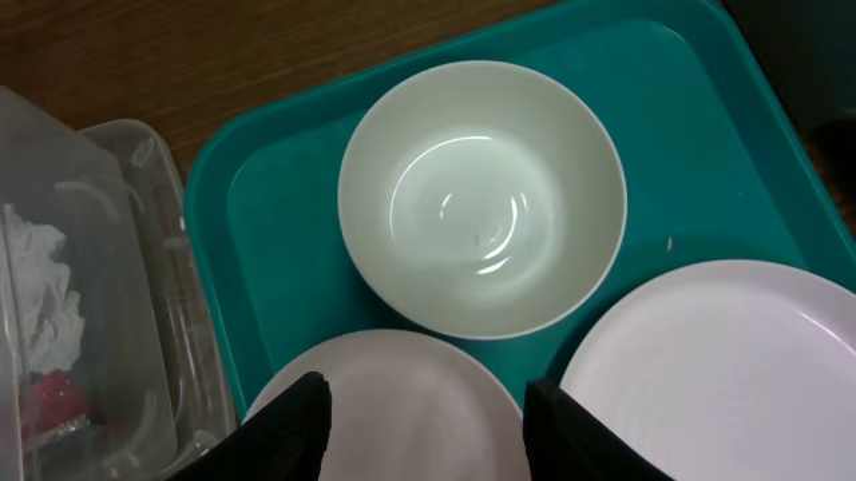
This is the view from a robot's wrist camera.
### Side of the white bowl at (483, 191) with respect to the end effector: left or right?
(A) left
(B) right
B

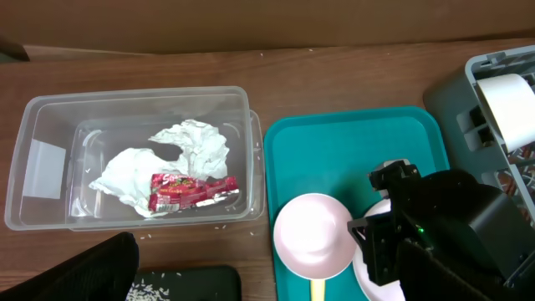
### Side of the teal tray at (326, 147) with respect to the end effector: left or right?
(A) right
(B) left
A

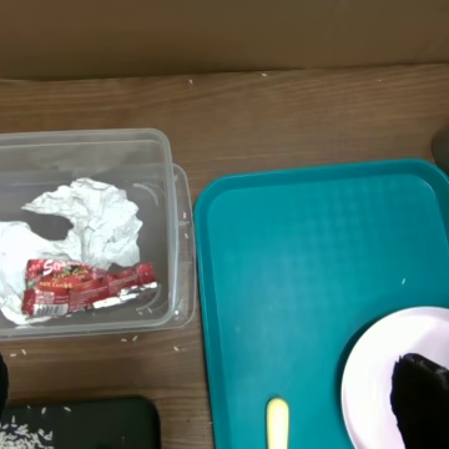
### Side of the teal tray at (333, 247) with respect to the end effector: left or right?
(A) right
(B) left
A

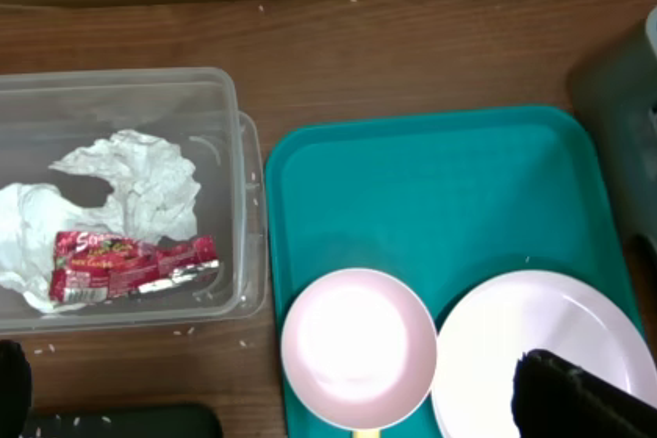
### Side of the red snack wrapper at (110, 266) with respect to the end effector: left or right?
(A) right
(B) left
B

